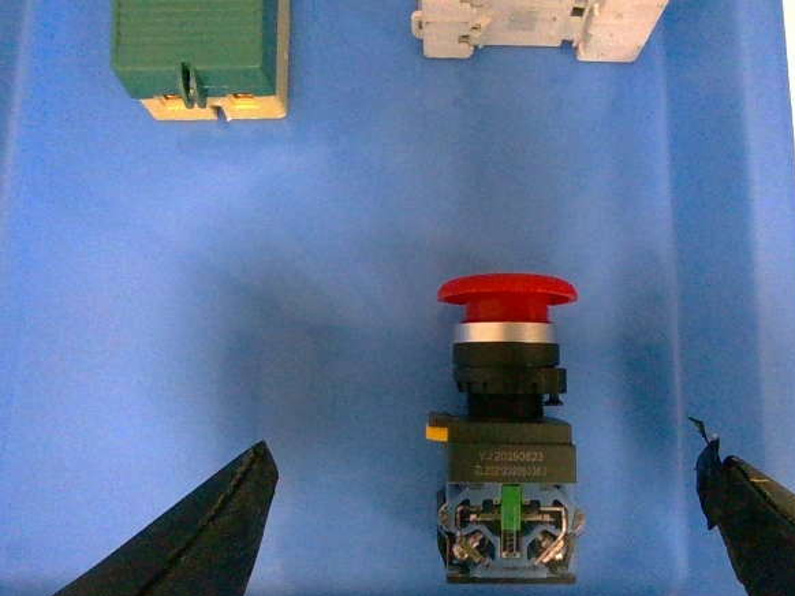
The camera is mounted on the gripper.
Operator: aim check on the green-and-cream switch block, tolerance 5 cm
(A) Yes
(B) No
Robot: (B)
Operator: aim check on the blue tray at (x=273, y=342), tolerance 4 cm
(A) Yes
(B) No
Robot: (B)
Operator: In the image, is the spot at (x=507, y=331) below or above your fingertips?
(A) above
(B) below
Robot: (A)
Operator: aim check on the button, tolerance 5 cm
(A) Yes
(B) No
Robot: (A)
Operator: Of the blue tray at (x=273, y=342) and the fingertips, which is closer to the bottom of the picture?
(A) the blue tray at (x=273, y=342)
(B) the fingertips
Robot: (B)
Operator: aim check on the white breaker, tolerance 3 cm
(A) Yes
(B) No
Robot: (B)
